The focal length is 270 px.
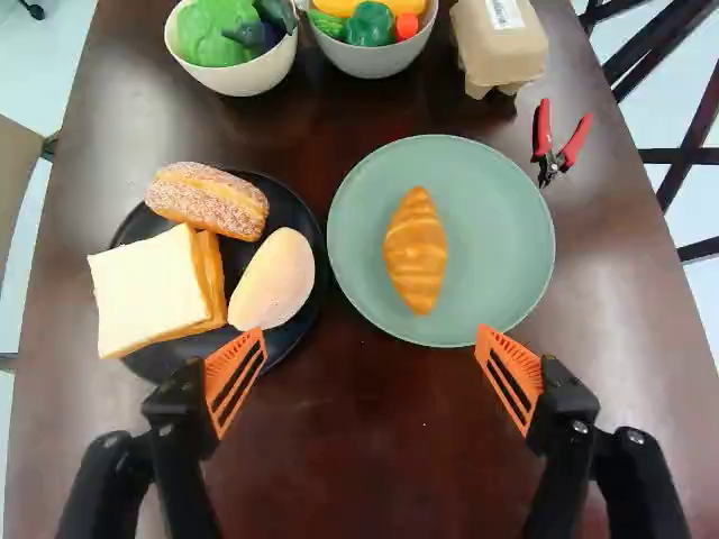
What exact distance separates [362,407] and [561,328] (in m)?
0.235

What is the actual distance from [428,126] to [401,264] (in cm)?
21.5

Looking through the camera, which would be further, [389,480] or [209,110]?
[209,110]

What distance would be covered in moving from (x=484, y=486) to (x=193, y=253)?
1.252 feet

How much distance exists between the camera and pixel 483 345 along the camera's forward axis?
0.561 feet

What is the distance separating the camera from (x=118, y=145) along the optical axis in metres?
0.359

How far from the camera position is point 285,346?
28.3 centimetres

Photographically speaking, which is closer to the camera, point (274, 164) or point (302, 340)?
point (302, 340)

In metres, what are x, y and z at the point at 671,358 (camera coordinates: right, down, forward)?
(0.338, 0.089, 0.288)

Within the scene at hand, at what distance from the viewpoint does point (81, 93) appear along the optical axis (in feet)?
1.246

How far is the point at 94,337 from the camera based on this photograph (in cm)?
29.9

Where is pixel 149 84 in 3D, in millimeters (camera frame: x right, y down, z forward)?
(-321, -285, 382)

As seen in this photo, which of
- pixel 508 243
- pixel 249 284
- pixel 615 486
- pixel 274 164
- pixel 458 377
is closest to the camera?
pixel 615 486

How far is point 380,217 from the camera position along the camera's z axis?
1.062 feet

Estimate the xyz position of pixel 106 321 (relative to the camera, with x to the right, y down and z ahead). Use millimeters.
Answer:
(-262, 42, 262)

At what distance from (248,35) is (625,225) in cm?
48.5

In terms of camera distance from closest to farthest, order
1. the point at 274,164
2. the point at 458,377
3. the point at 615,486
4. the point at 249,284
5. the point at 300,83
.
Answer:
the point at 615,486 < the point at 249,284 < the point at 458,377 < the point at 274,164 < the point at 300,83

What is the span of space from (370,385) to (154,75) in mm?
532

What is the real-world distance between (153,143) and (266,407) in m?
0.379

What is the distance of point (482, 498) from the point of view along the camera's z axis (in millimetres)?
260

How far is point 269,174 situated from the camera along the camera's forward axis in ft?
1.137

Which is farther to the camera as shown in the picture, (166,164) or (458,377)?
(166,164)

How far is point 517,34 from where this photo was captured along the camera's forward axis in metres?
0.310
